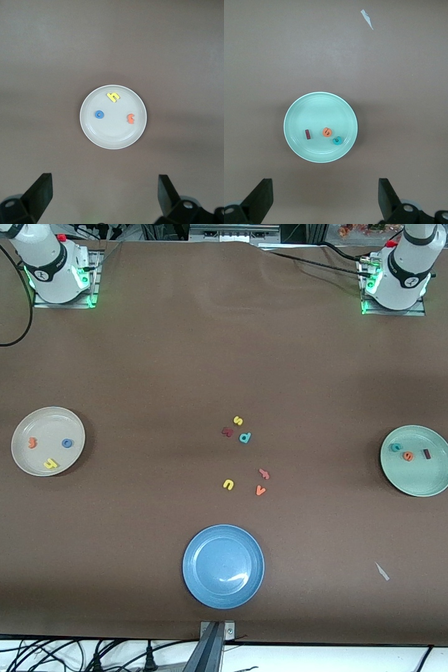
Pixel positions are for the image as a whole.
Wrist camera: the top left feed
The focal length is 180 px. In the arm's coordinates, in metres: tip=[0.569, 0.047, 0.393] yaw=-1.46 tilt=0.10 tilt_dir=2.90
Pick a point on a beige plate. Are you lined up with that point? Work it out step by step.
Beige plate: at (113, 133)
Where the gripper would land: (118, 105)
Gap right in the picture ≈ -0.016 m
Gap up in the picture ≈ -0.092 m
Picture right, in the arm's axes = (cos(yaw), sin(yaw)) = (cos(-1.46), sin(-1.46)) = (0.111, -0.994)
Picture up, in the arm's axes = (-sin(yaw), cos(yaw)) = (0.994, 0.111)
Move = gap right · picture right + gap up · picture up = -0.016 · (0.111, -0.994) + (-0.092) · (0.994, 0.111) = (-0.093, 0.006) m
New position = tip + move = (0.569, 0.047) + (-0.093, 0.006) = (0.476, 0.053) m
Length of the move = √((-0.093)² + 0.006²) = 0.093 m
Lined up (within 0.02 m)? 0.093 ≥ 0.02, so no
